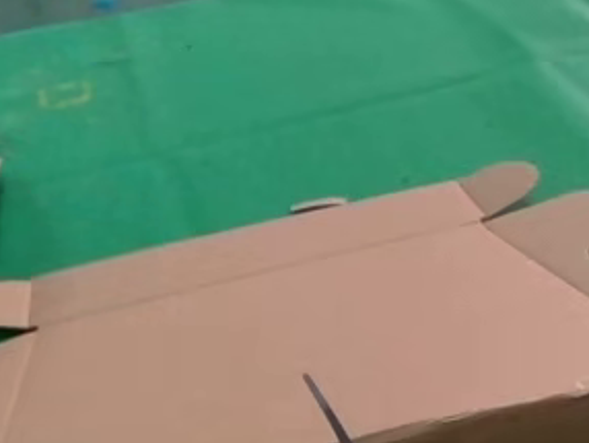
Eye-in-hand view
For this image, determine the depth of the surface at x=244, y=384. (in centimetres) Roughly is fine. About 29 cm.
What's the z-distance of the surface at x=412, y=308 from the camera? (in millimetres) Looks like 331 mm.
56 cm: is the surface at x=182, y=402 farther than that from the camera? nope
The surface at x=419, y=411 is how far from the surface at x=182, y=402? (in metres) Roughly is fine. That's roughly 0.09 m.
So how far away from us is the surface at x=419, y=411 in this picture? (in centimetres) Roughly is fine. Approximately 25 cm.
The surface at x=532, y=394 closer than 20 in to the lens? yep
